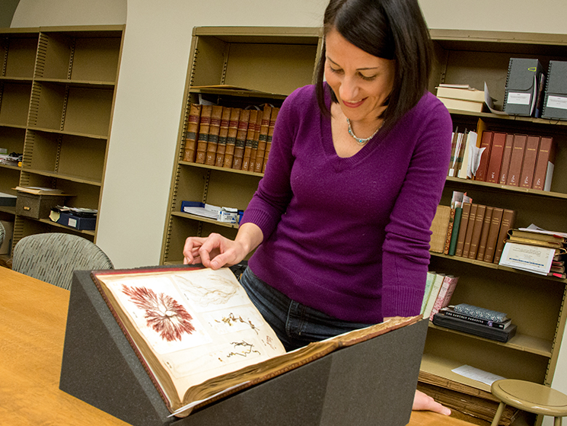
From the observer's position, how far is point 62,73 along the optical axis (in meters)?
4.39

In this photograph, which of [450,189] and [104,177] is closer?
[450,189]

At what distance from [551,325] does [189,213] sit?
222cm

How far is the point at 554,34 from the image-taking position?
2273 millimetres

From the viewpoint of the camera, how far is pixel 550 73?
227cm

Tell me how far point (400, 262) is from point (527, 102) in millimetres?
1820

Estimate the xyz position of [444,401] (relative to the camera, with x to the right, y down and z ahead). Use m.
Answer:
(0.80, 0.94, 2.43)

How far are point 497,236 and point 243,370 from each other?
2.23m

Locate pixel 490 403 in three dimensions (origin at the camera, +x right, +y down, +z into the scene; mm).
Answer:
(996, 915, 2342)

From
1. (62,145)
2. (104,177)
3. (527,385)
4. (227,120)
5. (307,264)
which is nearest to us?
(307,264)

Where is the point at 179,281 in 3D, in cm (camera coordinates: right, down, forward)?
(-16, 10, 74)

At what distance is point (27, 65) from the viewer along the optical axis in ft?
15.7

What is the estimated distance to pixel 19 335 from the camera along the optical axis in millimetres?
907

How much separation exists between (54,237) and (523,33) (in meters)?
2.24

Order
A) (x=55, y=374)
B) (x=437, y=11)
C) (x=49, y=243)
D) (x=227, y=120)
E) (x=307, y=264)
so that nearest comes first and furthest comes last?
(x=55, y=374), (x=307, y=264), (x=49, y=243), (x=437, y=11), (x=227, y=120)

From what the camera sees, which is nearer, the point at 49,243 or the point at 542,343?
the point at 49,243

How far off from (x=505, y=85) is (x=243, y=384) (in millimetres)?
2425

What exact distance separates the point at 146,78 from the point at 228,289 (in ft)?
10.0

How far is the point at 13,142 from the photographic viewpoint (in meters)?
4.85

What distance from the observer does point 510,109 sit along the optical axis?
7.63ft

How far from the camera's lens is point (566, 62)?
2.24 meters

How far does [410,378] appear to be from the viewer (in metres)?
0.63

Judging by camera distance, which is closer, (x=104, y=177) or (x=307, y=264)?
(x=307, y=264)
